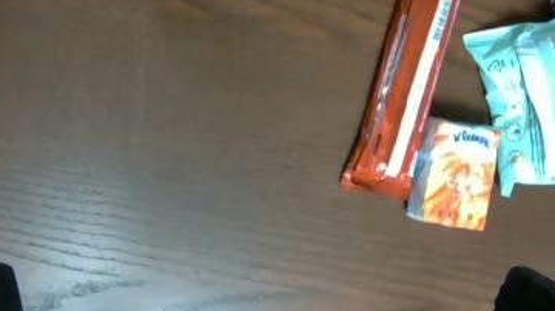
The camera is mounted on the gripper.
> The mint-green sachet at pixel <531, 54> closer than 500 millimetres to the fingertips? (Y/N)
Y
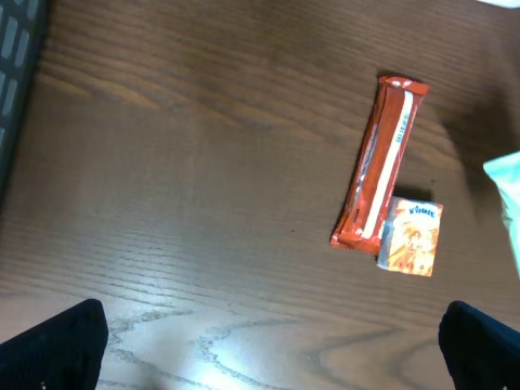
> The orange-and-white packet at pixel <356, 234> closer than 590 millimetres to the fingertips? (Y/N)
Y
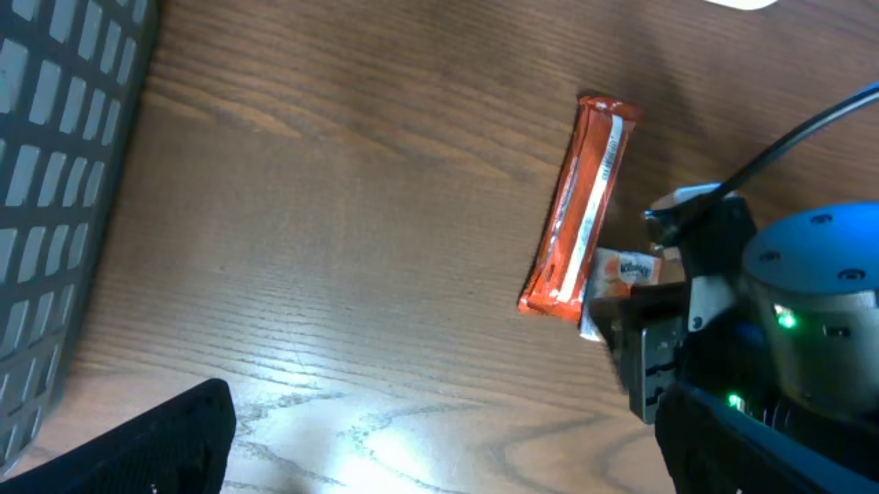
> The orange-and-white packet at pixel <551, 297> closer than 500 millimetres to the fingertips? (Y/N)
Y
